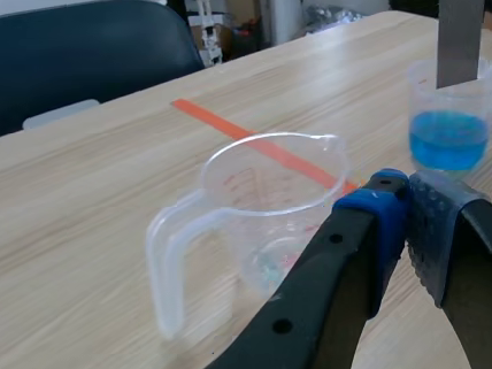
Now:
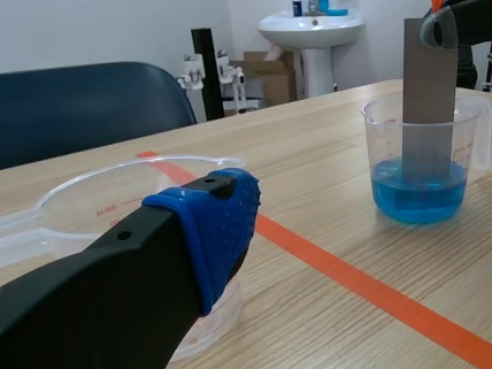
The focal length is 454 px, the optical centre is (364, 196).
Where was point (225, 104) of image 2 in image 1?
[191, 19]
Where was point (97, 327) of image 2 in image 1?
on the gripper
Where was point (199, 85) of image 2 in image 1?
[162, 1]
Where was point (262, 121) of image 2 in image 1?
[277, 62]
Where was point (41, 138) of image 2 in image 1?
[57, 82]
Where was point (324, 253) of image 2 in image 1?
hidden
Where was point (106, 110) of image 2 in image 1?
[117, 52]
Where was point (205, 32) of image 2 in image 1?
out of view
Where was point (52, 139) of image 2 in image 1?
[67, 83]
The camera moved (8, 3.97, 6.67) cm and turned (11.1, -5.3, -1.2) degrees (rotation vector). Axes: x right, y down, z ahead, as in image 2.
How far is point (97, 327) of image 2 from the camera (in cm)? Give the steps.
Match in image 1: it moves with the camera, so can't triangulate
Depth ≈ 7.0 cm
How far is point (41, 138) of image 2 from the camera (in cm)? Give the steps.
Match in image 1: (57, 82)
Lens distortion: too large to triangulate
Depth ≈ 63.3 cm
